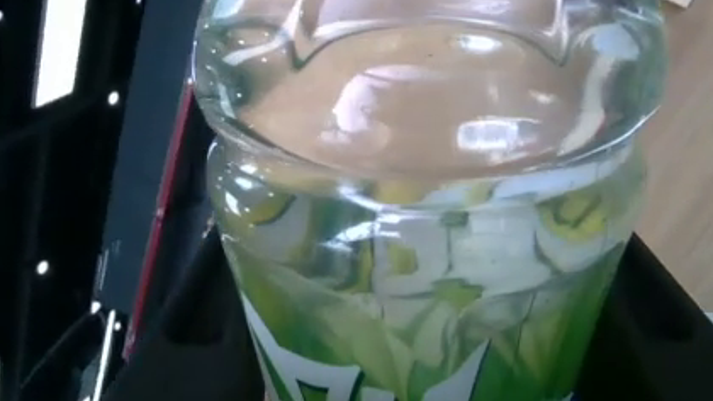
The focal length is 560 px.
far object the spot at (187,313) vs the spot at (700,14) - The spot at (700,14).
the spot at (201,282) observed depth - 9.1 centimeters.
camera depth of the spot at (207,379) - 7.5 centimeters.
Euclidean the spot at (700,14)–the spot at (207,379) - 34.0 centimeters.
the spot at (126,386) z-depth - 7.3 centimeters.
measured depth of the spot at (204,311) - 8.7 centimeters.
